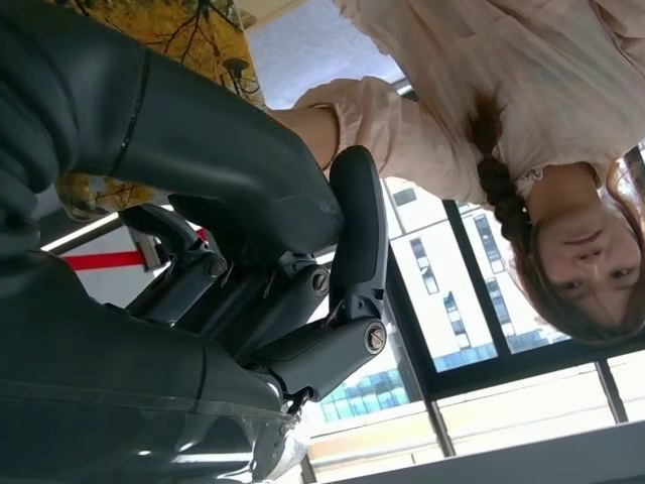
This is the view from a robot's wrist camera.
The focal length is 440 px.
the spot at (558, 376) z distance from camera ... 314 centimeters.
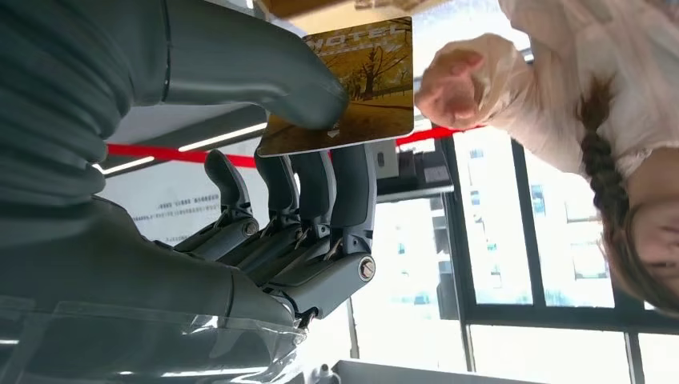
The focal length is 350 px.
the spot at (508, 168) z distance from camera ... 314 centimeters.
